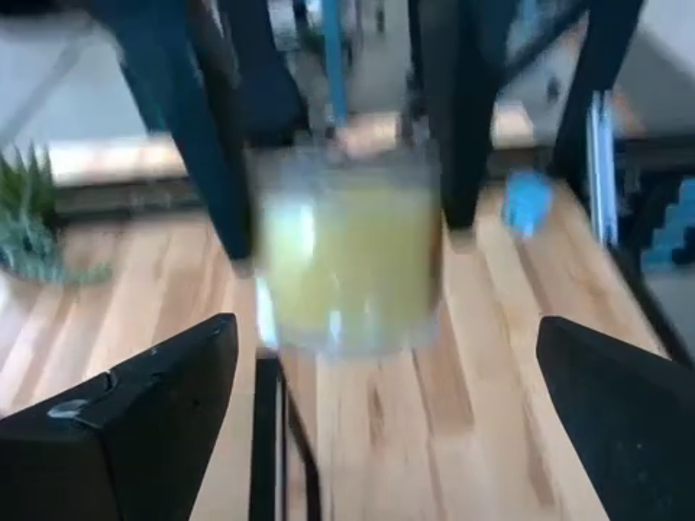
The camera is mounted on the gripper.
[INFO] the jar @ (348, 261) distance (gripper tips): 2.4 cm
